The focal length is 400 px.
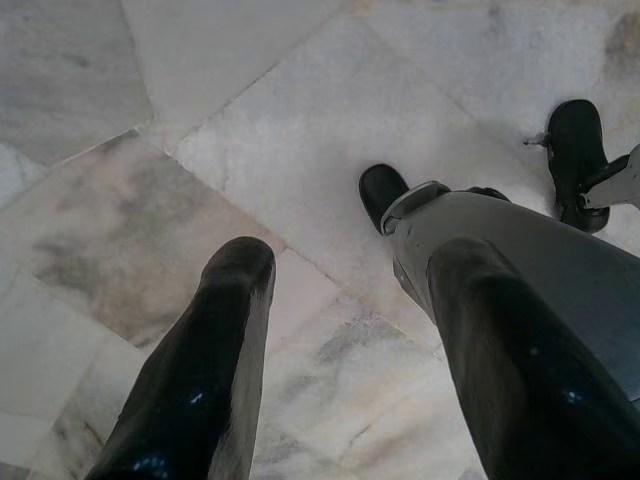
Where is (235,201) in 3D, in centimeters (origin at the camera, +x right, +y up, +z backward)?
(-12.3, 5.7, -59.0)

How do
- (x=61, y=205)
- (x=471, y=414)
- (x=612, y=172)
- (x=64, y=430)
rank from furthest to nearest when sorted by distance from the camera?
(x=64, y=430) > (x=61, y=205) > (x=612, y=172) > (x=471, y=414)

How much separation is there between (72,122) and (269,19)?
1.025 ft

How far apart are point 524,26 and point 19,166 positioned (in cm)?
73.9

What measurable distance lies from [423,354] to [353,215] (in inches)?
9.83

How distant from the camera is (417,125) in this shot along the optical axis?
1.844ft

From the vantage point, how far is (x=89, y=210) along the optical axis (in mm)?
600

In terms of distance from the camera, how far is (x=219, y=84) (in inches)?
21.60

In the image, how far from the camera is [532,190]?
580 mm

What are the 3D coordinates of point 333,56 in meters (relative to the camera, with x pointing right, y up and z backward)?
(0.019, 0.248, -0.541)

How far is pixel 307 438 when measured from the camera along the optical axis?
0.69 meters

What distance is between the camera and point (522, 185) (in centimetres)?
57.8

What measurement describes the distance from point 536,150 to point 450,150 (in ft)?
0.40

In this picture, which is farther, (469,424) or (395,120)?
(395,120)

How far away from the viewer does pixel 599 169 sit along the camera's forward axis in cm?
53.3

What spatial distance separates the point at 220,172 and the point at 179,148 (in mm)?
66

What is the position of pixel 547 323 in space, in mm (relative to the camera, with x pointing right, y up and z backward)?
(37, -14, -65)

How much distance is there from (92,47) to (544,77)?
614 mm

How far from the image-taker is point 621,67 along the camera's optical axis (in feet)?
1.77

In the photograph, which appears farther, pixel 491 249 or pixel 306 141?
pixel 306 141

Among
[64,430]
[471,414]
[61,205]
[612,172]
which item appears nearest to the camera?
[471,414]

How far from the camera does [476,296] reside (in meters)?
0.08
